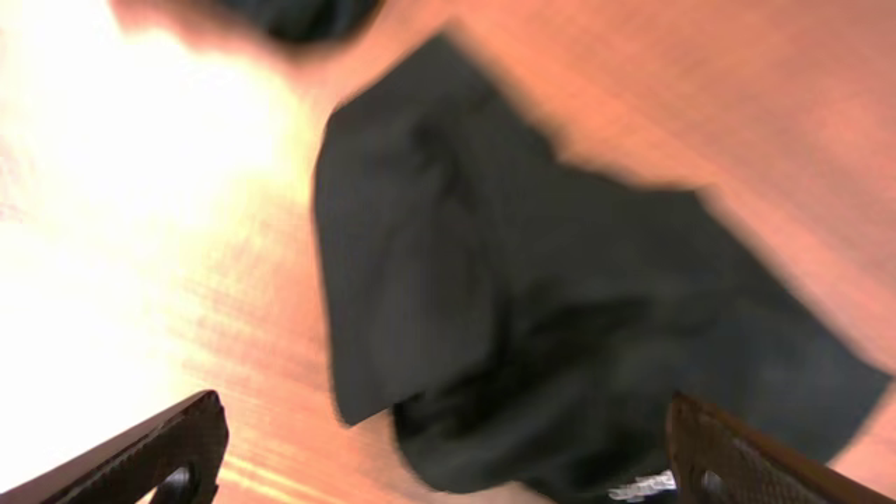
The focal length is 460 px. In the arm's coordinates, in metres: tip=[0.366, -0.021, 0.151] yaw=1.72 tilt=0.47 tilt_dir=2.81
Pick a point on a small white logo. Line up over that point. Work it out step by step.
Small white logo: pixel (648, 485)
Spot straight below the gripper: (379, 302)
Gap right in the image ≈ 0.175 m
Gap up in the image ≈ -0.123 m
Image right, in the arm's axes = (cos(yaw), sin(yaw)) = (cos(1.72), sin(1.72)) = (-0.149, 0.989)
Image up, in the arm's axes = (-sin(yaw), cos(yaw)) = (-0.989, -0.149)
Move = gap right × image right + gap up × image up = 0.175 × (-0.149, 0.989) + (-0.123) × (-0.989, -0.149) = (0.096, 0.191) m
Goal = tip + move = (0.366, -0.021) + (0.096, 0.191) = (0.462, 0.170) m
Length of the move = √(0.096² + 0.191²) = 0.214 m
Lined up already (within 0.02 m)? 0.214 ≥ 0.02, so no
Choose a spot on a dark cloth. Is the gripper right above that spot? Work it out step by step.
Dark cloth: pixel (549, 296)
Spot straight below the gripper: (379, 302)
Gap right in the image ≈ 0.102 m
Gap up in the image ≈ 0.002 m
Image right, in the arm's axes = (cos(yaw), sin(yaw)) = (cos(1.72), sin(1.72)) = (-0.149, 0.989)
Image up, in the arm's axes = (-sin(yaw), cos(yaw)) = (-0.989, -0.149)
Move = gap right × image right + gap up × image up = 0.102 × (-0.149, 0.989) + 0.002 × (-0.989, -0.149) = (-0.017, 0.101) m
Goal = tip + move = (0.366, -0.021) + (-0.017, 0.101) = (0.349, 0.080) m
Length of the move = √((-0.017)² + 0.101²) = 0.102 m
Lined up (within 0.02 m)? 0.102 ≥ 0.02, so no
